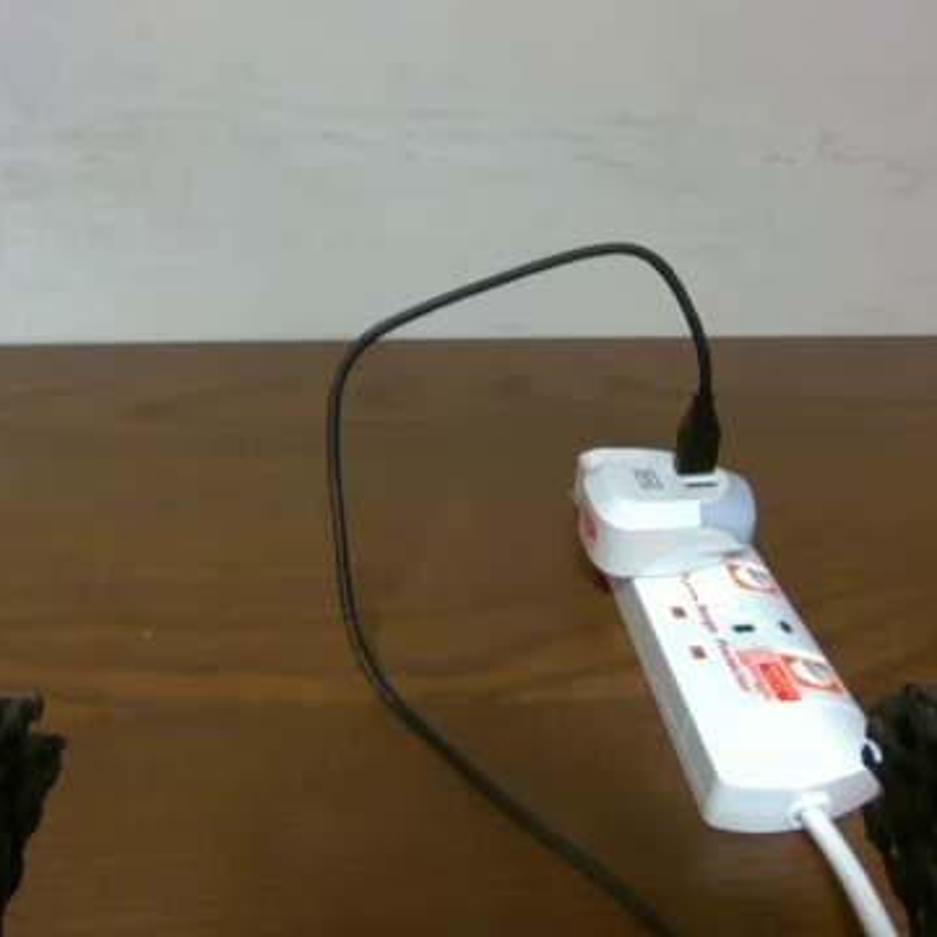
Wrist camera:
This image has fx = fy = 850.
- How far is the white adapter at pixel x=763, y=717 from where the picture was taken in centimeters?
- Around 28.5 cm.
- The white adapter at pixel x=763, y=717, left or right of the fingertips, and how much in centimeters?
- Right: 10.9 cm.
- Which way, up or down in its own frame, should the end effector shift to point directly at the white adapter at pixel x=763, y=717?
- Down.
